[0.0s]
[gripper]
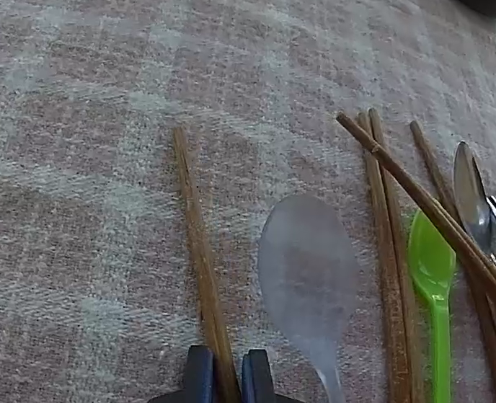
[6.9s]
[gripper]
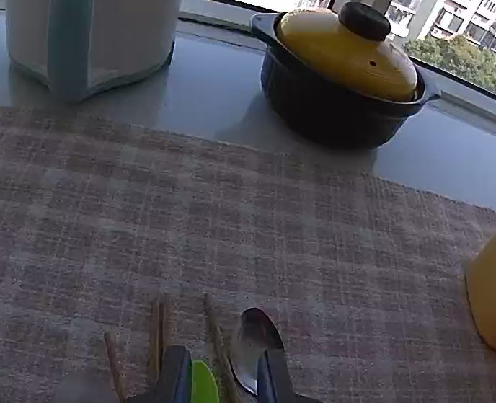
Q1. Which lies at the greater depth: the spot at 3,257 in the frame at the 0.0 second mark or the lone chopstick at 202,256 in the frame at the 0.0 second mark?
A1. The lone chopstick at 202,256 in the frame at the 0.0 second mark is further away.

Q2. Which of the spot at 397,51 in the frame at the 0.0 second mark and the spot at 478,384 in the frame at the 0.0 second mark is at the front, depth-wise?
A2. The spot at 478,384 in the frame at the 0.0 second mark is in front.

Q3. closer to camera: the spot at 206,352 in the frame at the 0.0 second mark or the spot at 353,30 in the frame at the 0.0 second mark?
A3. I'd say the spot at 206,352 in the frame at the 0.0 second mark.

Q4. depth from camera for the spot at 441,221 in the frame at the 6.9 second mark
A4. Depth: 39.7 cm.

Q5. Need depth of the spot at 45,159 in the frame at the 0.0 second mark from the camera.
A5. 13.4 cm or so.

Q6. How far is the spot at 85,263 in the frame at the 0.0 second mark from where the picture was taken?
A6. Looks like 12.4 cm.

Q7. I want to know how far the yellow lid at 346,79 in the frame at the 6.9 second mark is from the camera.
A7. I'd say 36.0 cm.

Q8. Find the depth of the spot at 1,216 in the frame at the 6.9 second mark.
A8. The depth is 26.4 cm.

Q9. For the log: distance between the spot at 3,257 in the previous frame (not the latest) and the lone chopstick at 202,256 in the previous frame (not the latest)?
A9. roughly 6.1 cm

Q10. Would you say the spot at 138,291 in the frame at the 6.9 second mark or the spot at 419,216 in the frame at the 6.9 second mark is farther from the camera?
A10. It would be the spot at 419,216 in the frame at the 6.9 second mark.

